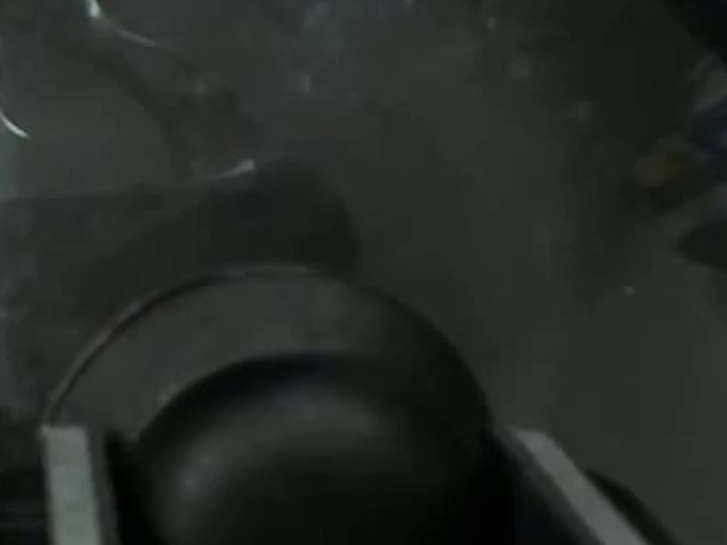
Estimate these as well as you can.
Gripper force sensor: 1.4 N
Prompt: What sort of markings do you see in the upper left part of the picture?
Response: There are a few bright, curved streaks that look like light glinting off something shiny.

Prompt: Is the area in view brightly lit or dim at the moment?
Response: Dim

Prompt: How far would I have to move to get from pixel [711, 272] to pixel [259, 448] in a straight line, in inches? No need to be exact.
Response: 4 inches

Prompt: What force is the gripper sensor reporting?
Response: The gripper force sensor reads 1.4 N.

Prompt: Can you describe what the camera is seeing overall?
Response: It is a dim, blurry view of a grey surface, with a large dark rounded shape at the bottom, edged by a thin curved rim. Pale strips, probably parts of the gripper, sit on either side of it. A few shiny highlights show at the upper left, and some indistinct coloured things are at the right edge.

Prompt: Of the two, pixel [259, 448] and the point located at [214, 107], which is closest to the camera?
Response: Pixel [259, 448]

